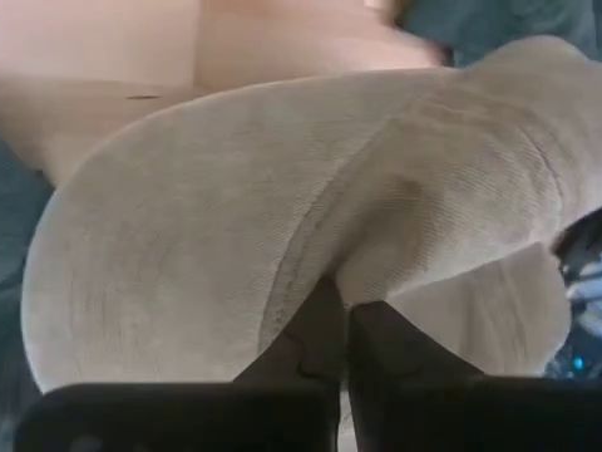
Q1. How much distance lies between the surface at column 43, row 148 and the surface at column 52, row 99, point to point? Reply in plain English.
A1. The distance of the surface at column 43, row 148 from the surface at column 52, row 99 is about 21mm.

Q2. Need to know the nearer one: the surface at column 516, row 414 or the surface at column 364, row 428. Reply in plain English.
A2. The nearer to the camera, of the surface at column 516, row 414 and the surface at column 364, row 428, is the surface at column 516, row 414.

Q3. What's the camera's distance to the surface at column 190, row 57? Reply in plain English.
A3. Seen from the camera, the surface at column 190, row 57 lies at a depth of 174mm.

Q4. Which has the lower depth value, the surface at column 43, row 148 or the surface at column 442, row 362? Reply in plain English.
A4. Looking at the surface at column 43, row 148 and the surface at column 442, row 362, the camera sits closer to the surface at column 442, row 362.

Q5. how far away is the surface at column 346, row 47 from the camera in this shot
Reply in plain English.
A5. The surface at column 346, row 47 has a depth from the camera of 209mm.

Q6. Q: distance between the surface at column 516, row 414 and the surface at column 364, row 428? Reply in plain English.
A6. The straight-line distance between the surface at column 516, row 414 and the surface at column 364, row 428 is 49mm.

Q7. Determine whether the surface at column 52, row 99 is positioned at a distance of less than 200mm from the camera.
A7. Yes.

